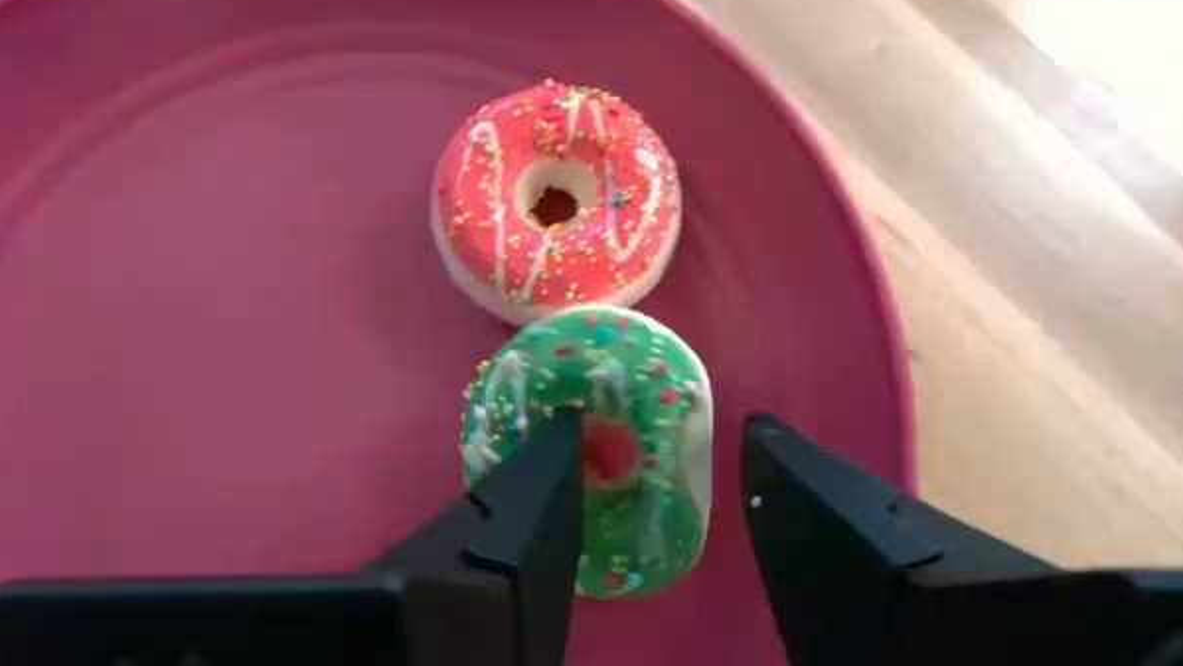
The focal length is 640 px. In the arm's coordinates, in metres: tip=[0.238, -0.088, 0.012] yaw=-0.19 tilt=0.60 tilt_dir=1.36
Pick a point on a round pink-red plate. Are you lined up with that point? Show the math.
Round pink-red plate: pixel (143, 327)
Where the gripper would land if it went straight down: (670, 437)
Offset right in the image ~ -0.101 m
Offset up in the image ~ 0.021 m
Image right, in the arm's axes = (cos(yaw), sin(yaw)) = (cos(-0.19), sin(-0.19)) = (0.982, -0.189)
Image up, in the arm's axes = (-sin(yaw), cos(yaw)) = (0.189, 0.982)
Move = offset right * image right + offset up * image up = -0.101 * (0.982, -0.189) + 0.021 * (0.189, 0.982) = (-0.095, 0.040) m
New position = tip + move = (0.238, -0.088) + (-0.095, 0.040) = (0.143, -0.048) m
Length of the move = sqrt((-0.095)**2 + 0.040**2) = 0.103 m
Lined up (within 0.02 m)? 0.103 >= 0.02, so no
